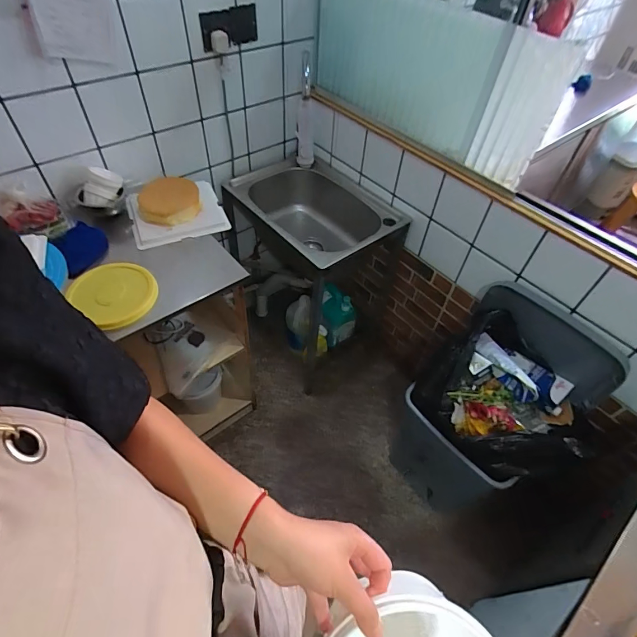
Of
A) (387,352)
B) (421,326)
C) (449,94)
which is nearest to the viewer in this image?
(449,94)

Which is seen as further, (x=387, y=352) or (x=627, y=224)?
(x=627, y=224)

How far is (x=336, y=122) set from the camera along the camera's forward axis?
126.1 centimetres

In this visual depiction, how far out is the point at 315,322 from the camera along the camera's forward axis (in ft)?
4.937

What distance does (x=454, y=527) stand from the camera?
125.6cm

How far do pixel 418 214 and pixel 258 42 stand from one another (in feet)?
2.266

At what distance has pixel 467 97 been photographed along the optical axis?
111.5 centimetres

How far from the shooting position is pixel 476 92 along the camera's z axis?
3.493 feet

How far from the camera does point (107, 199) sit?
1002mm

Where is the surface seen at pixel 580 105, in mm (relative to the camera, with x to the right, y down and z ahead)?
(1367, -1113, 2040)

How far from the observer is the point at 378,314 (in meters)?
1.593

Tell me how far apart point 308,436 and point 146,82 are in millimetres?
1268

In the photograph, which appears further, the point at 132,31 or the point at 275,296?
the point at 275,296

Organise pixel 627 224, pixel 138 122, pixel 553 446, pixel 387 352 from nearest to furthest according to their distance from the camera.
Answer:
1. pixel 553 446
2. pixel 138 122
3. pixel 387 352
4. pixel 627 224

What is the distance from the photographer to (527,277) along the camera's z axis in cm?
101.2

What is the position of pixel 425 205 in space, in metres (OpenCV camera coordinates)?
(0.322, -0.339, 1.174)

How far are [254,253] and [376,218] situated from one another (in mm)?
553

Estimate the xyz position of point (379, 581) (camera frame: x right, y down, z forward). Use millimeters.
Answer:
(58, 253, 375)

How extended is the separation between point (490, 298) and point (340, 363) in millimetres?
763

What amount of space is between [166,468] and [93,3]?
954 mm

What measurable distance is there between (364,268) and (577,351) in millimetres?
745

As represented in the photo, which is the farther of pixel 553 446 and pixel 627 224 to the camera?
pixel 627 224

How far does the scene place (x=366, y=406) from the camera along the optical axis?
156.4 cm
